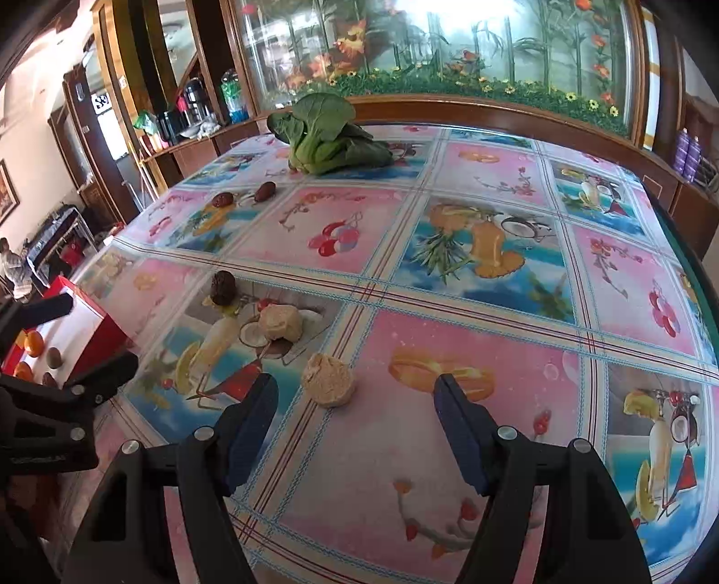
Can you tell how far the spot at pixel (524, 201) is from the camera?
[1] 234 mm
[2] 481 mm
1
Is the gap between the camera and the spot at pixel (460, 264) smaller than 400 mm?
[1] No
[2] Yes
2
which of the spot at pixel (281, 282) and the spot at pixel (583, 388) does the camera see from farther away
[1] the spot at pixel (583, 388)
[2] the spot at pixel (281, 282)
2
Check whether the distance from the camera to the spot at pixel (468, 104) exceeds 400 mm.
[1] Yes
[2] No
1
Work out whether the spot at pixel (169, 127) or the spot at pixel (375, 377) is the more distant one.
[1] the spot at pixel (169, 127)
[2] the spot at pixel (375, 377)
1
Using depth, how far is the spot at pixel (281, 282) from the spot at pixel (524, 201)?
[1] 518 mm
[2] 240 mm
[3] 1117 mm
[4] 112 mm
2
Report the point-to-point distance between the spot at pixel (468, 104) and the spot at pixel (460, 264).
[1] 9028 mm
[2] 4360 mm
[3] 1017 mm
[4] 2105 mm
3
